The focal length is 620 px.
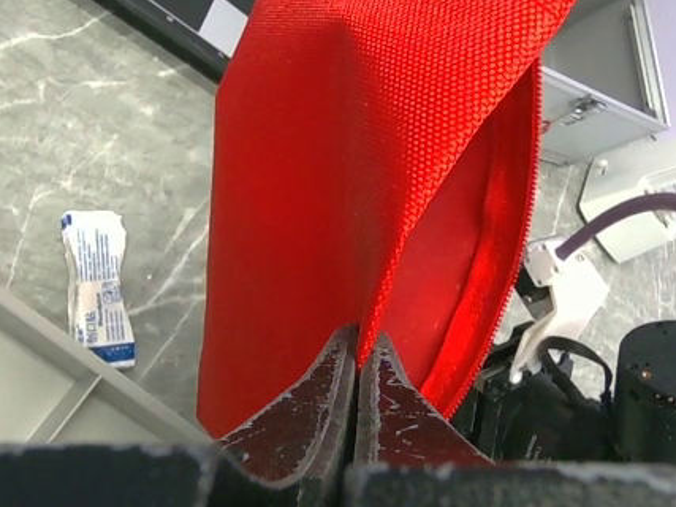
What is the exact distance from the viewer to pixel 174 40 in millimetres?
385

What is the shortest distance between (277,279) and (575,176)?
58.2 cm

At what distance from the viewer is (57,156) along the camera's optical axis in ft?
1.13

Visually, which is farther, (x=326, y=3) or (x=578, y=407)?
(x=578, y=407)

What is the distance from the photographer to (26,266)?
1.058ft

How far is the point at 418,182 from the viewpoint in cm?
11.2

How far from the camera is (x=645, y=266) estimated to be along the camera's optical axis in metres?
0.73

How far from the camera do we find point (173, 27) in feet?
1.25

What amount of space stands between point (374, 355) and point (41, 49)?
12.35 inches

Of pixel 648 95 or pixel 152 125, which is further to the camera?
pixel 648 95

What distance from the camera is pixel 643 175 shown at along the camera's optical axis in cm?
61.8

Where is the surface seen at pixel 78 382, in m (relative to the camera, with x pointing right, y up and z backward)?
(-0.131, -0.066, -0.324)

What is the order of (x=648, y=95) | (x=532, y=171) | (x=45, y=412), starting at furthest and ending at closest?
(x=648, y=95), (x=45, y=412), (x=532, y=171)

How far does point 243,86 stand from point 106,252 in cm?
20.5

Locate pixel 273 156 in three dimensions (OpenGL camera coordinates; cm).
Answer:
(-1.6, 2.4, -15.8)

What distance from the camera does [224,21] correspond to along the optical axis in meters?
0.40

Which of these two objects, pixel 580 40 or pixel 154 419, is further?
pixel 580 40

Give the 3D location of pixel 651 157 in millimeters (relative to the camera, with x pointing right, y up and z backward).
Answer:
(335, 103, -636)

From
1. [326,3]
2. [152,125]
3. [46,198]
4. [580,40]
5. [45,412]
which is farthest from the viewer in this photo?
[580,40]

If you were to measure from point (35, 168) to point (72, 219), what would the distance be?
1.27 inches

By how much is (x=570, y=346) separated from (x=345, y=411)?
0.26m

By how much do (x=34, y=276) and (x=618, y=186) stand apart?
550mm

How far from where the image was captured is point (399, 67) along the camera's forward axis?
4.77 inches
